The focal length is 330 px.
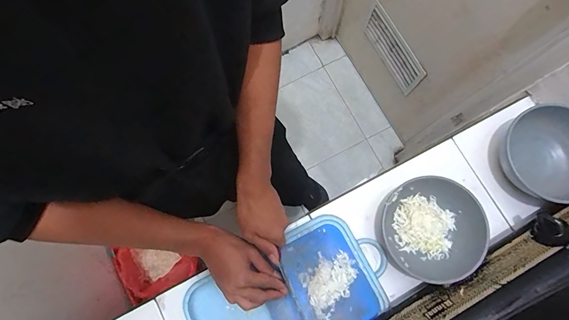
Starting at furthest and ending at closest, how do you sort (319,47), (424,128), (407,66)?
(319,47) > (424,128) > (407,66)

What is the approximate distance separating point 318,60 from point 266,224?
44.66 inches

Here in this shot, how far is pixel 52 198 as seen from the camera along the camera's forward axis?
0.33 meters

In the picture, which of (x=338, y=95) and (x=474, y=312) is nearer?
(x=474, y=312)

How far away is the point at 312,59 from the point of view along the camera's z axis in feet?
4.80

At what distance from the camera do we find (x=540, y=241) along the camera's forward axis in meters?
0.48

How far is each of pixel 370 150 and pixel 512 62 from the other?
2.330ft

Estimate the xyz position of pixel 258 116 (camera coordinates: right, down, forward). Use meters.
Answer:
(-0.033, -0.056, 0.419)

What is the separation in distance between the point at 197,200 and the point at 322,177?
1011 millimetres

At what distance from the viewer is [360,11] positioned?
116.6 cm

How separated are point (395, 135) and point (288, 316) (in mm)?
1047

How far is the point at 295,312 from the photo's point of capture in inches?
20.49

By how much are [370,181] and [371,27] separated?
2.462 ft

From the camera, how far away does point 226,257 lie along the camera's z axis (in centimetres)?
48.0

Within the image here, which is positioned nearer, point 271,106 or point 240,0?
point 240,0

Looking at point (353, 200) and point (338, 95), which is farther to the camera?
point (338, 95)

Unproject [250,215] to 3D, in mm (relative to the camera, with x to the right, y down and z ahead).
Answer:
(-49, 80, 471)

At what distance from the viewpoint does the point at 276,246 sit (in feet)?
1.65

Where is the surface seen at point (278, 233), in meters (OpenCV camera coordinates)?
(-0.008, 0.110, 0.487)

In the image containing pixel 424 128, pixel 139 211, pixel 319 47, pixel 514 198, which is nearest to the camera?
pixel 139 211

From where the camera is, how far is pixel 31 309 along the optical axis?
0.70 metres

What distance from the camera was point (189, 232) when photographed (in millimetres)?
462

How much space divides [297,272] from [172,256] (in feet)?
2.01
